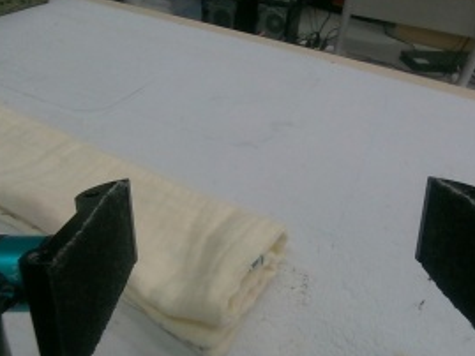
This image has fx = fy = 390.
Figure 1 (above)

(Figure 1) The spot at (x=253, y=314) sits nineteen centimetres from the camera.
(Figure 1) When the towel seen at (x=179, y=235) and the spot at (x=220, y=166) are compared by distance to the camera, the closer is the towel seen at (x=179, y=235).
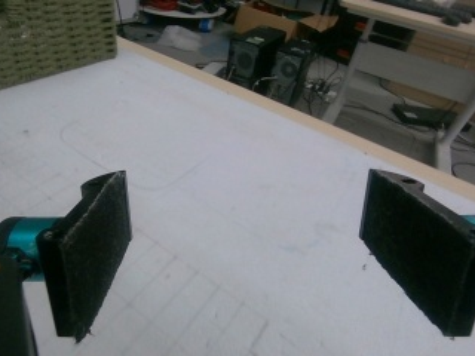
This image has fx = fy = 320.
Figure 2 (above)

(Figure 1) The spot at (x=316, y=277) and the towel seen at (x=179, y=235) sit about eight centimetres from each other.
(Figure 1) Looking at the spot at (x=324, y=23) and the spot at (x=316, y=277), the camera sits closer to the spot at (x=316, y=277).
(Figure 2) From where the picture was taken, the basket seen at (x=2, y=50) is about thirty-five centimetres away.
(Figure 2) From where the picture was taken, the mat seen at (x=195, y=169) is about thirty-two centimetres away.
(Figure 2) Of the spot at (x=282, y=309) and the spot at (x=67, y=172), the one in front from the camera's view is the spot at (x=282, y=309).
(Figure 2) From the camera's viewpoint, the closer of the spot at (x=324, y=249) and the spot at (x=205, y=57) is the spot at (x=324, y=249).
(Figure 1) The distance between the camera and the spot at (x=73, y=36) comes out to forty-four centimetres.
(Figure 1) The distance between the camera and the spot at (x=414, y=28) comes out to two hundred forty centimetres.
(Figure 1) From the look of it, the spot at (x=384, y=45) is two hundred thirty-nine centimetres from the camera.
